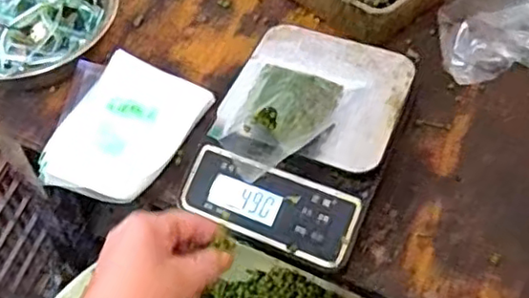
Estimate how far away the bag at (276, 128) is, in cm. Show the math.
Endpoints: (240, 178), (362, 83)
True span: about 12.7 cm
Span in pixels = sqrt((362 - 240)^2 + (178 - 83)^2) = 155 px
Focal length: about 630 px
Depth = focal length * true span / span in pixels = 630 * 12.7 / 155 = 51.6 cm
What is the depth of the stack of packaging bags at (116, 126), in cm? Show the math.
Endpoints: (165, 72), (76, 193)
True span: about 14.2 cm
Span in pixels = sqrt((165 - 76)^2 + (193 - 72)^2) = 150 px
Depth = focal length * true span / span in pixels = 630 * 14.2 / 150 = 59.6 cm
